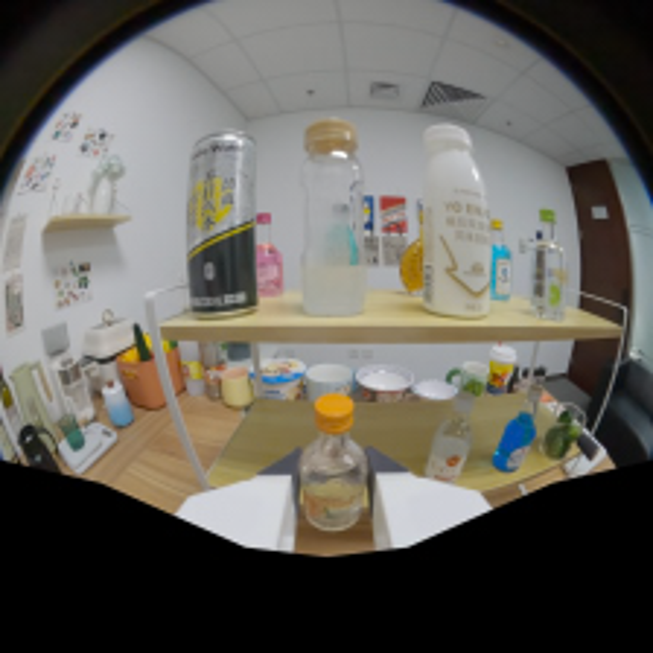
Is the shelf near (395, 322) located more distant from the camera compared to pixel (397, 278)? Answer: No.
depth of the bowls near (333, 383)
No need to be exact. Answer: 59 cm.
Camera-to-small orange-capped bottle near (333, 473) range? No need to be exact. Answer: 10 cm.
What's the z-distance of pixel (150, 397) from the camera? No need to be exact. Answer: 56 cm.
